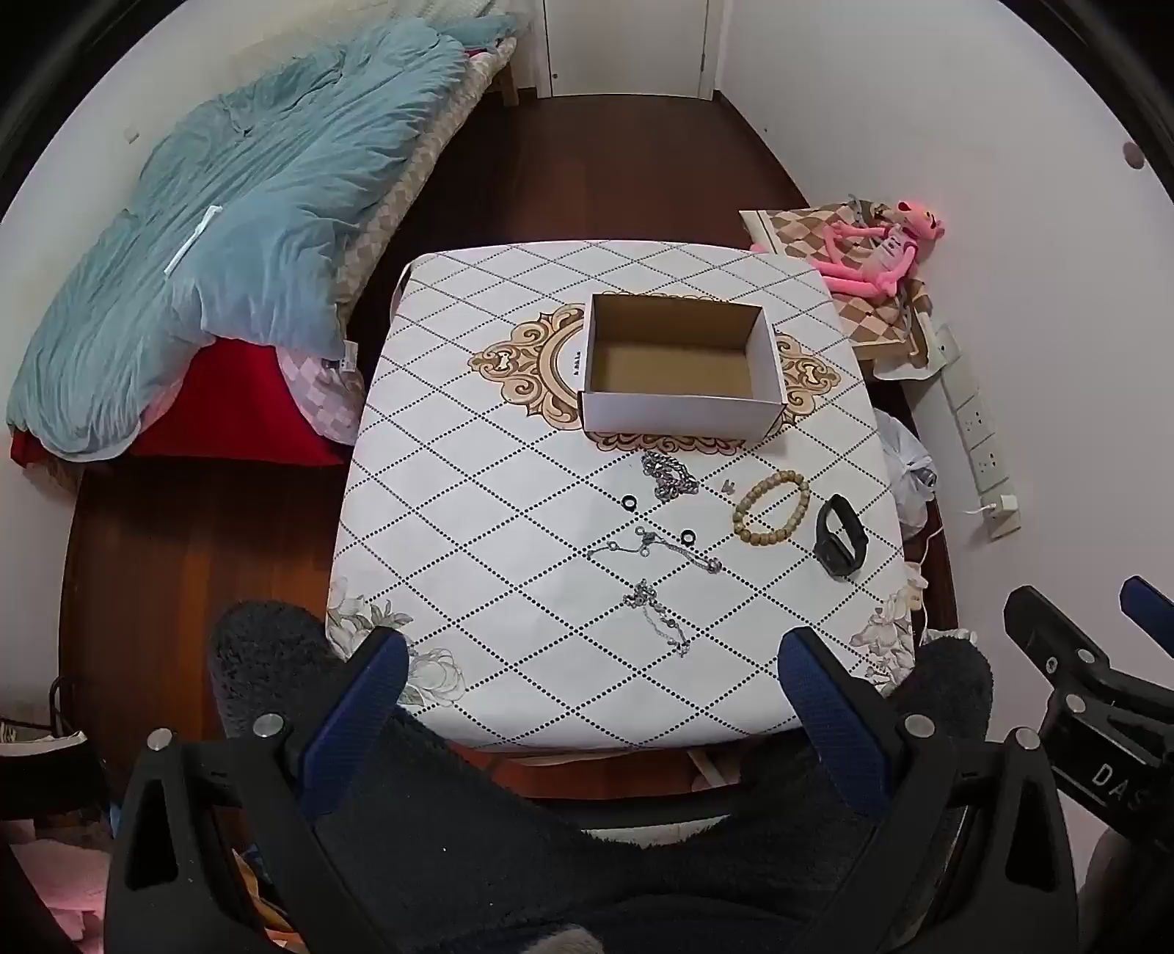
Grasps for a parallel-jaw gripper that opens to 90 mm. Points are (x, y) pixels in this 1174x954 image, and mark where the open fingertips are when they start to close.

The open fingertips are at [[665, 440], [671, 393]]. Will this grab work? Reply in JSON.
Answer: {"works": true}

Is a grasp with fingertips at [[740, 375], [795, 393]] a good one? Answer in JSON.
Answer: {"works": true}

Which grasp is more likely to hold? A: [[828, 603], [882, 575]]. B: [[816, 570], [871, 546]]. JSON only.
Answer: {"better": "B", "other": "misses"}

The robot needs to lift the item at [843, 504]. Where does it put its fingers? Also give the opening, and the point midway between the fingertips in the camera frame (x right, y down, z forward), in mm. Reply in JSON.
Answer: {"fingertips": [[831, 581], [842, 493]], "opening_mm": 90, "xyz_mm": [232, 35, 377]}

